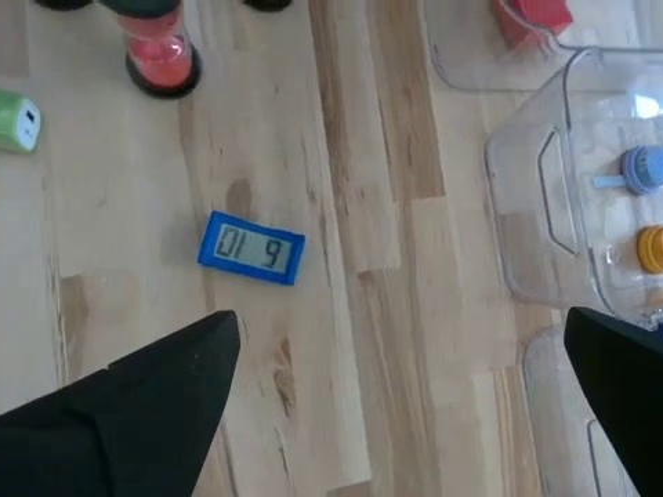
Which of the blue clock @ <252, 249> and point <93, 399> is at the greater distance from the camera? blue clock @ <252, 249>
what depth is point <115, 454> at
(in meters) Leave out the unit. 0.064
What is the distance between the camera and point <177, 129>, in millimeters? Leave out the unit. 307
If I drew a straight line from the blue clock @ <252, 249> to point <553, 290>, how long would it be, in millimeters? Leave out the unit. 241
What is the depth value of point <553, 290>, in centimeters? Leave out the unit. 35.1
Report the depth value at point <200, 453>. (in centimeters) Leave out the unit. 9.0
